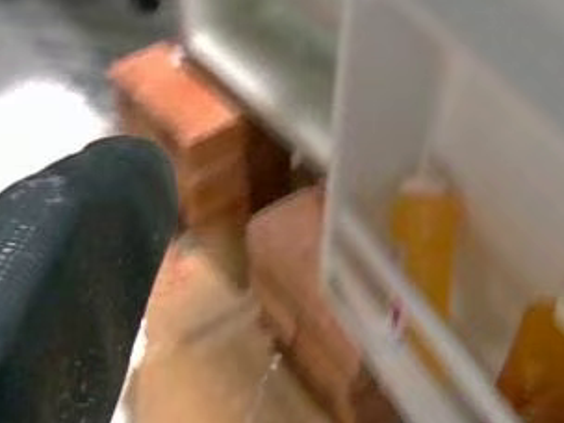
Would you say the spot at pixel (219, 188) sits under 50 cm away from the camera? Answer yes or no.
no
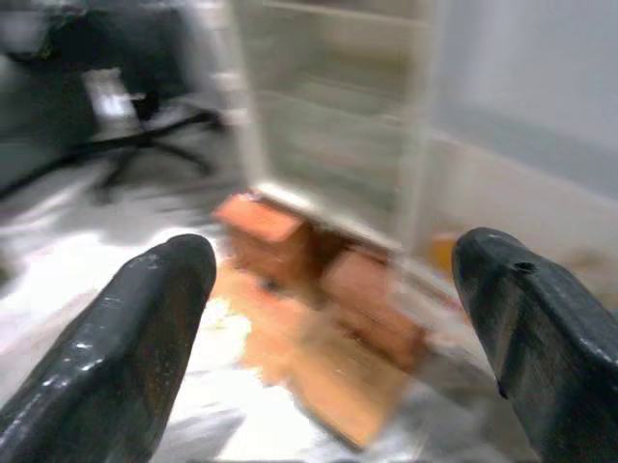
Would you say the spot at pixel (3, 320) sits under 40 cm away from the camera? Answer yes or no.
no
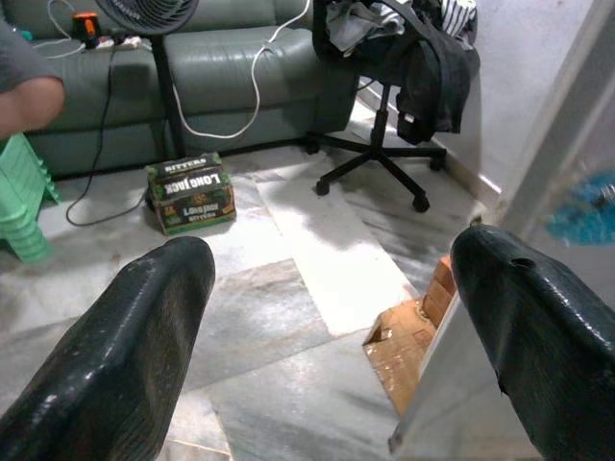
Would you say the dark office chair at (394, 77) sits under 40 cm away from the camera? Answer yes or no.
no
